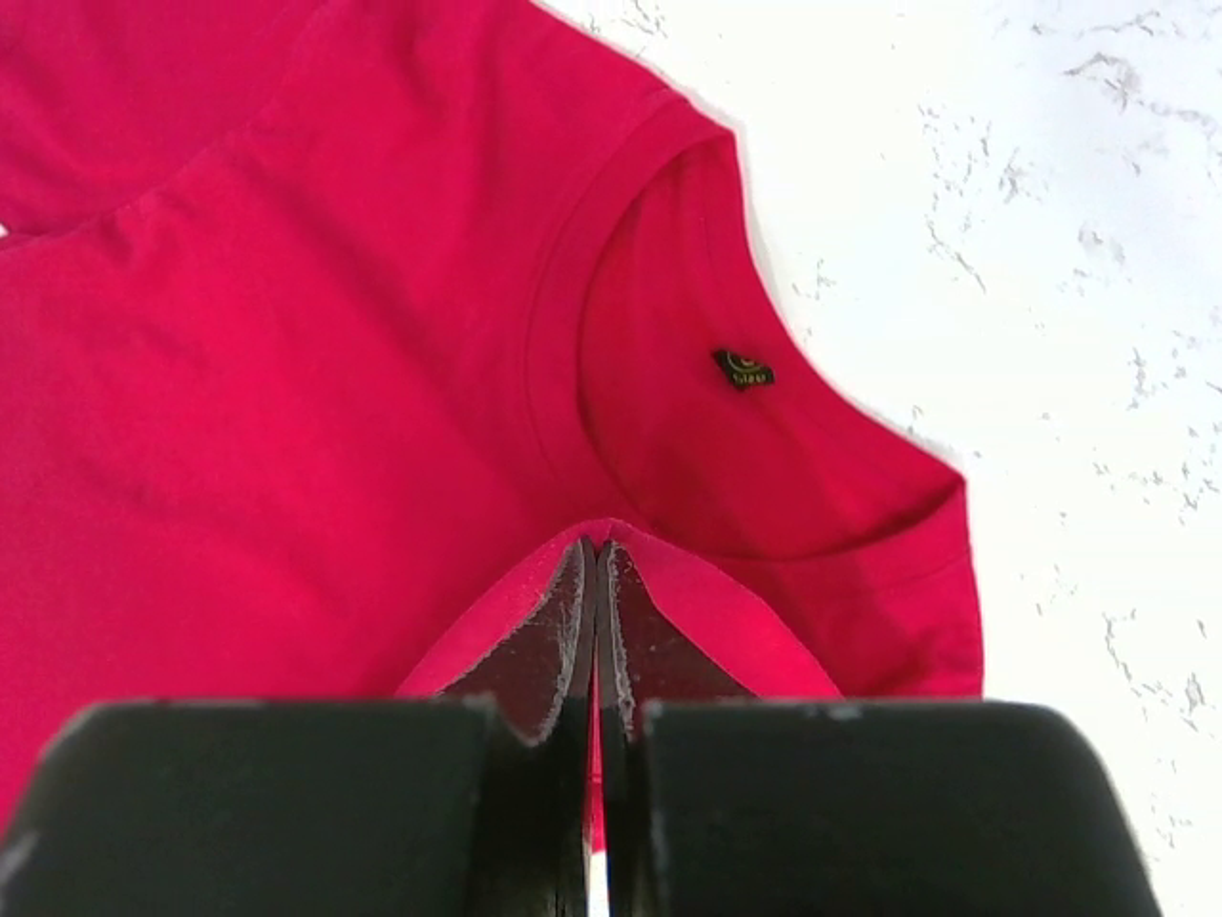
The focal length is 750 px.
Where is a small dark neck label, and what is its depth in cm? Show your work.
Location: (743, 367)
Edge pixels: (716, 361), (770, 385)
Span in the image = sqrt((770 - 716)^2 + (385 - 361)^2) = 59 px
True span ≈ 2.0 cm
Depth = focal length * true span / span in the image = 750 * 2.0 / 59 = 25.4 cm
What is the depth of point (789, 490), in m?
0.25
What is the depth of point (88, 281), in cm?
30.2
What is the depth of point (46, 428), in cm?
31.6
